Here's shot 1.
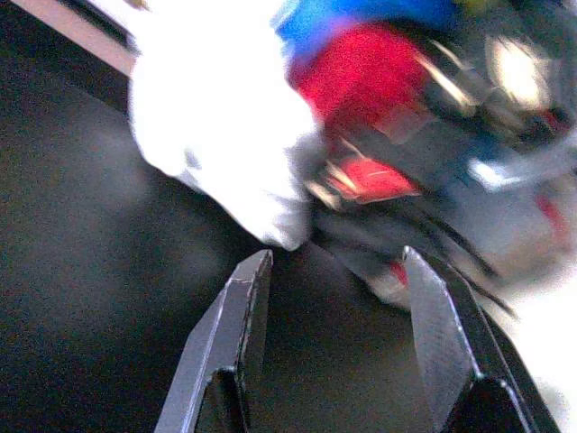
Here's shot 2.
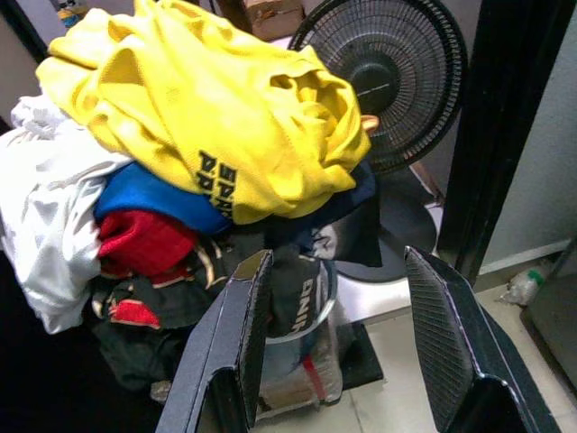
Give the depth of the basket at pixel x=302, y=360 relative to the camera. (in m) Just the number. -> 0.605
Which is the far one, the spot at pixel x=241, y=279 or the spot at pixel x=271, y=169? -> spot at pixel x=271, y=169
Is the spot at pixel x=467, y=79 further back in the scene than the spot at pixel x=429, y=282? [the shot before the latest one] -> Yes
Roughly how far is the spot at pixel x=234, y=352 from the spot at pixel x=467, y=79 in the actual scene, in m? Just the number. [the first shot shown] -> 0.215
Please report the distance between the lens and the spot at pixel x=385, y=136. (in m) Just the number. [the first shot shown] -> 0.246
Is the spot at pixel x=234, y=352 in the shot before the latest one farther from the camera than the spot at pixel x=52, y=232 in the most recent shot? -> No
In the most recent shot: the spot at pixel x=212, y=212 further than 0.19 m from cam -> Yes
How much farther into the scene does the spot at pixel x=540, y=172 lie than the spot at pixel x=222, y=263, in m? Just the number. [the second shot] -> 0.307
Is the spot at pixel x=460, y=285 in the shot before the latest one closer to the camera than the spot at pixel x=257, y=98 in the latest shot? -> Yes
